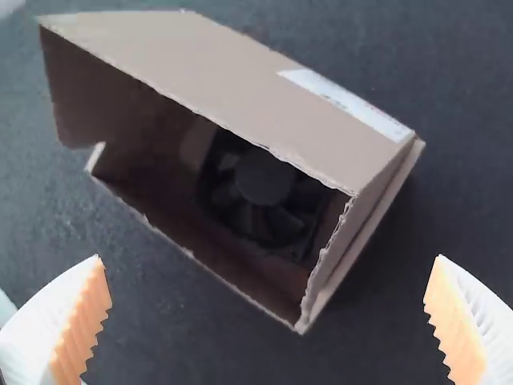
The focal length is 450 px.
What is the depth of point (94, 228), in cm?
36.9
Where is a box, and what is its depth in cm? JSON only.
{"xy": [180, 115], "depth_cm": 33.0}
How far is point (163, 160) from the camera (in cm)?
34.1
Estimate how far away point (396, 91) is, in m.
0.323
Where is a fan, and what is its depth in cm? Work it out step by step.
Location: (269, 204)
Edge pixels: (202, 168), (316, 225)
Size in pixels = √((316 − 202)² + (225 − 168)²) = 127 px
Actual size ≈ 9.1 cm
Distance from the camera = focal length × actual size / size in pixels = 450 × 9.1 / 127 = 32.2 cm
